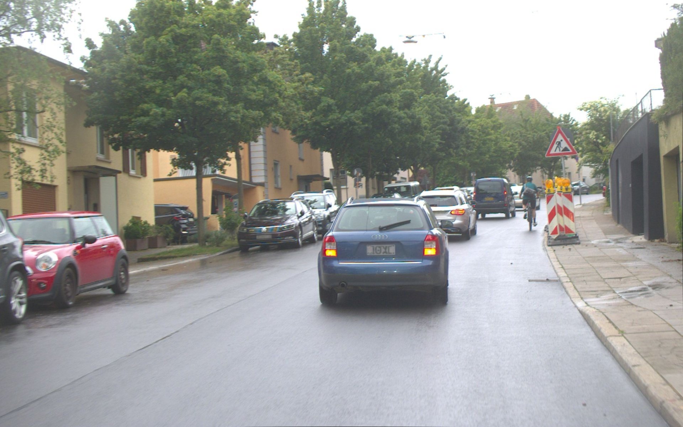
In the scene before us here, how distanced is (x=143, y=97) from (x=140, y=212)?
8.61 m

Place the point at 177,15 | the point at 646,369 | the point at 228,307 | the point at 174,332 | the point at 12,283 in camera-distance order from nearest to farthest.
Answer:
the point at 646,369 < the point at 174,332 < the point at 12,283 < the point at 228,307 < the point at 177,15

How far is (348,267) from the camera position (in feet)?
49.7

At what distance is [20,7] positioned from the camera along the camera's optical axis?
29.5m

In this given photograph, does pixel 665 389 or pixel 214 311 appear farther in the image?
pixel 214 311

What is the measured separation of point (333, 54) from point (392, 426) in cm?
5222

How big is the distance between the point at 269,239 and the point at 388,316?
20697mm

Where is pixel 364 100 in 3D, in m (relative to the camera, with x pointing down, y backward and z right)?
(-5.29, -59.57, 1.24)

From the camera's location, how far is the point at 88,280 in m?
18.0

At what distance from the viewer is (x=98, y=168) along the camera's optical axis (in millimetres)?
38587

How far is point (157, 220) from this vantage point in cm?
4252

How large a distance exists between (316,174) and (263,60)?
2904cm

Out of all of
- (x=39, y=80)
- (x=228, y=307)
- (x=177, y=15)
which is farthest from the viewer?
(x=177, y=15)

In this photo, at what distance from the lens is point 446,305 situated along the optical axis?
15.4 m

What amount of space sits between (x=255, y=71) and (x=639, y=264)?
17744 millimetres

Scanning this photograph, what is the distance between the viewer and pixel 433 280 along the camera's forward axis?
15.2 metres

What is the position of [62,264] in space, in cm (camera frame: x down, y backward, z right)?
(78, -1727, -392)

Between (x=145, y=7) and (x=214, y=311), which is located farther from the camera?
(x=145, y=7)

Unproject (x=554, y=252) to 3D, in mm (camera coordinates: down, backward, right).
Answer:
(911, -25997, 4598)

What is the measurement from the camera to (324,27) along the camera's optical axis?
186 ft

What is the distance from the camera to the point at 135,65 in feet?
115

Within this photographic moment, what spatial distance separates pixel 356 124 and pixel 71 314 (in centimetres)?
4032

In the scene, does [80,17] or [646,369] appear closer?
[646,369]
